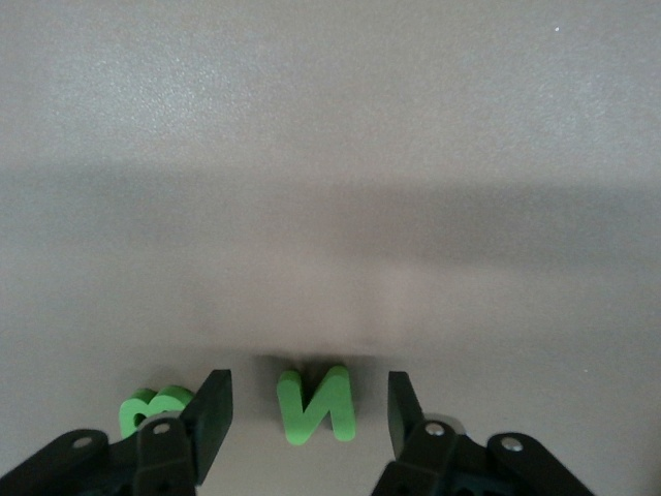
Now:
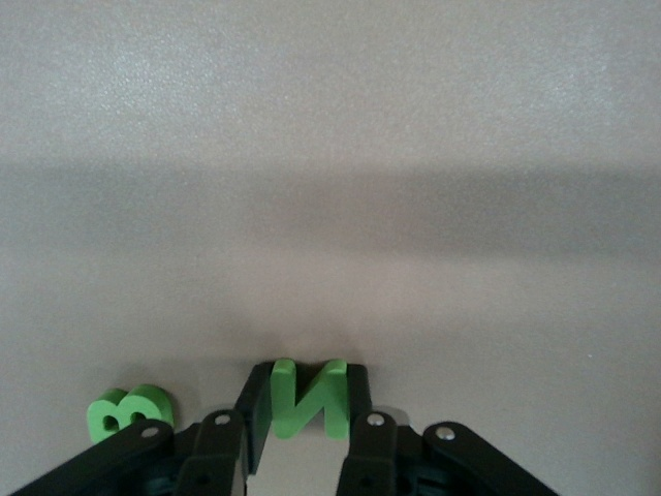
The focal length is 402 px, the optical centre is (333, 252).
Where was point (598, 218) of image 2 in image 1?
[595, 245]
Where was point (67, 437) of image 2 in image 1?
hidden
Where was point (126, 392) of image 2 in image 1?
[156, 392]
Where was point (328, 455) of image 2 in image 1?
[340, 456]
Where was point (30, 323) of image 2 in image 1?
[69, 326]
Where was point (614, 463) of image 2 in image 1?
[606, 471]
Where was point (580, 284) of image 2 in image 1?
[578, 304]
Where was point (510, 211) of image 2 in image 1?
[515, 236]
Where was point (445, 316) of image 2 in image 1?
[453, 330]
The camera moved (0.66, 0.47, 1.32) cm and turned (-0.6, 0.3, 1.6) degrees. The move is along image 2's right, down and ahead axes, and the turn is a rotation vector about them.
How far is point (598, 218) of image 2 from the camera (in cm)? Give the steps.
In image 1: (595, 245)
Lens distortion: small
With the camera's turn undone = (595, 245) rotated by (0.6, -0.3, -1.6) degrees = (592, 234)
Disparity in y = 234 − 218 = 16 px
Pixels from centre = 234 − 252 = -18 px
Depth = (focal length × move down − pixels from centre × move ahead) ÷ disparity = (402 × 0.47 − (-18) × 1.32) ÷ 16 = (188.94 − (-23.76)) ÷ 16 = 212.7 ÷ 16 = 13.3 cm
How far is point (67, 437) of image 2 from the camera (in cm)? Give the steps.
In image 1: hidden, so can't triangulate
Depth ≈ 17.2 cm
